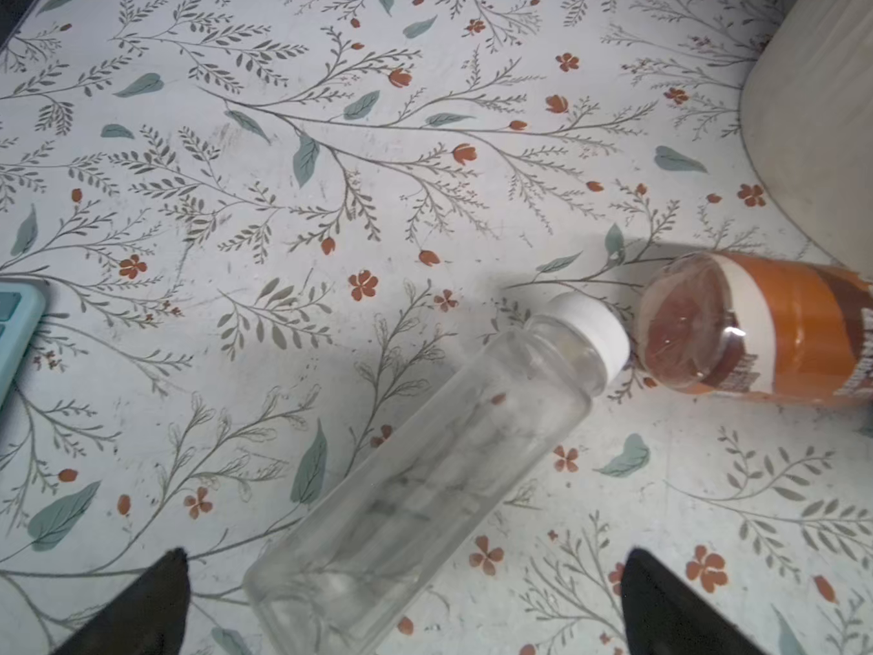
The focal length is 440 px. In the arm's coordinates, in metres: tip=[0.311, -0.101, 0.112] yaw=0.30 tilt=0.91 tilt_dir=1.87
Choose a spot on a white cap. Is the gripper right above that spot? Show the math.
White cap: at (590, 318)
Where the gripper would land: (399, 573)
Offset right in the image ≈ 0.074 m
Offset up in the image ≈ 0.082 m
Image right, in the arm's axes = (cos(yaw), sin(yaw)) = (cos(0.30), sin(0.30)) = (0.955, 0.296)
Image up, in the arm's axes = (-sin(yaw), cos(yaw)) = (-0.296, 0.955)
Move = offset right × image right + offset up × image up = 0.074 × (0.955, 0.296) + 0.082 × (-0.296, 0.955) = (0.046, 0.100) m
Goal = tip + move = (0.311, -0.101) + (0.046, 0.100) = (0.357, -0.001) m
Length of the move = √(0.046² + 0.100²) = 0.110 m
Lined up (within 0.02 m)? 0.110 ≥ 0.02, so no
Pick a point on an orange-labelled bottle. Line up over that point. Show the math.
Orange-labelled bottle: at (788, 332)
Where the gripper would land: (399, 573)
Offset right in the image ≈ 0.144 m
Offset up in the image ≈ 0.073 m
Image right, in the arm's axes = (cos(yaw), sin(yaw)) = (cos(0.30), sin(0.30)) = (0.955, 0.296)
Image up, in the arm's axes = (-sin(yaw), cos(yaw)) = (-0.296, 0.955)
Move = offset right × image right + offset up × image up = 0.144 × (0.955, 0.296) + 0.073 × (-0.296, 0.955) = (0.116, 0.112) m
Goal = tip + move = (0.311, -0.101) + (0.116, 0.112) = (0.427, 0.011) m
Length of the move = √(0.116² + 0.112²) = 0.161 m
Lined up before the move (within 0.02 m)? 0.161 ≥ 0.02, so no
